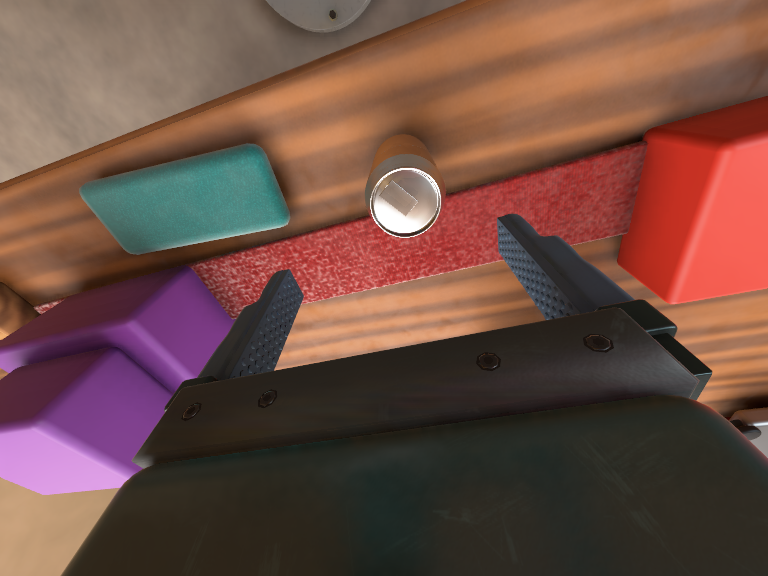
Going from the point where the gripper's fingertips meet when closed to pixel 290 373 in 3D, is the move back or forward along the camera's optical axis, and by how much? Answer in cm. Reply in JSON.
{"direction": "back", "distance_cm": 8.2}

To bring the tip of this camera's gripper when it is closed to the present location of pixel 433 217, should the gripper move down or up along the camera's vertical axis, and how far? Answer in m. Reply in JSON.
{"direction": "up", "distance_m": 0.036}

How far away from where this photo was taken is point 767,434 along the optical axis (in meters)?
0.481

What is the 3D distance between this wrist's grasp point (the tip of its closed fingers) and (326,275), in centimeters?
23.2

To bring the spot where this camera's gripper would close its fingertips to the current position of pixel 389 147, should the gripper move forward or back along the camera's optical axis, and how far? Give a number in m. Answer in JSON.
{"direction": "forward", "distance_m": 0.076}

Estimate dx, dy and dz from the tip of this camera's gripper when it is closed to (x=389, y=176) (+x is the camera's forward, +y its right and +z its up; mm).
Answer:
(36, 0, 59)

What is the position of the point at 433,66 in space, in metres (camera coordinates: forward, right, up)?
(0.253, 0.045, 0.200)

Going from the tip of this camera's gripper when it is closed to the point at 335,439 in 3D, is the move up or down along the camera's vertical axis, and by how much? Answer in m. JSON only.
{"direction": "down", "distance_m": 0.045}

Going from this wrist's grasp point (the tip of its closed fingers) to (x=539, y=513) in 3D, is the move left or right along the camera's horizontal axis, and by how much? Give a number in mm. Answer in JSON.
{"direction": "right", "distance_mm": 16}

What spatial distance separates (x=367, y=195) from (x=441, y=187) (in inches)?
2.07

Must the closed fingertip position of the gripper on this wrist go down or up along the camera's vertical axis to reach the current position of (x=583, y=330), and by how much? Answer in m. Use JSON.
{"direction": "down", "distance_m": 0.024}

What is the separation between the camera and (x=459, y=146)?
11.41 inches

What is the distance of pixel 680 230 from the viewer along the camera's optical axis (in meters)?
0.256

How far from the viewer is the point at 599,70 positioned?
25.1cm

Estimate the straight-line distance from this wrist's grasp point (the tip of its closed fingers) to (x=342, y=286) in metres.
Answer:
0.236

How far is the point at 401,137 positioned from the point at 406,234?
10.7 centimetres

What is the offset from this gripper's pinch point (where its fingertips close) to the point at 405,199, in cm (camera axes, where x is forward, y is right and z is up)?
(4.3, 1.1, 4.6)

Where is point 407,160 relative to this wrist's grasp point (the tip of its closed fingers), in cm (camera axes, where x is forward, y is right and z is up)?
(3.5, 1.2, 7.0)

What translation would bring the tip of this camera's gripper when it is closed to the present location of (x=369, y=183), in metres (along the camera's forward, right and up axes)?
(0.047, -0.014, 0.059)

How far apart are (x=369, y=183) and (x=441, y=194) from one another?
51 mm
